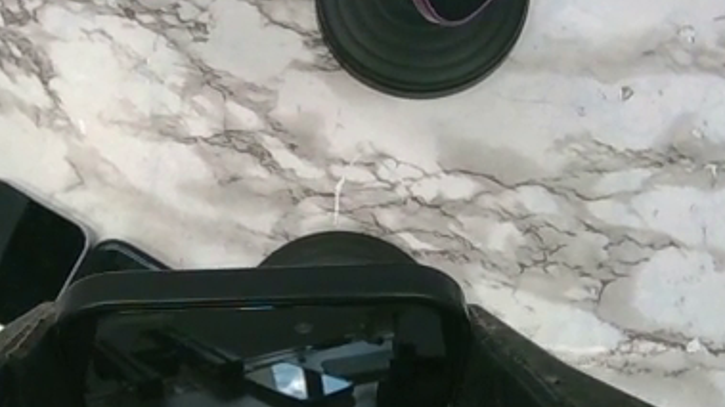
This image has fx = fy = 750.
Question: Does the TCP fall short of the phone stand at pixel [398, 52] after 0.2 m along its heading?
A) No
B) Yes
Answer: B)

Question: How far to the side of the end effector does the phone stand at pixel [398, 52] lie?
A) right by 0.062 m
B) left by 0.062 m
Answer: A)

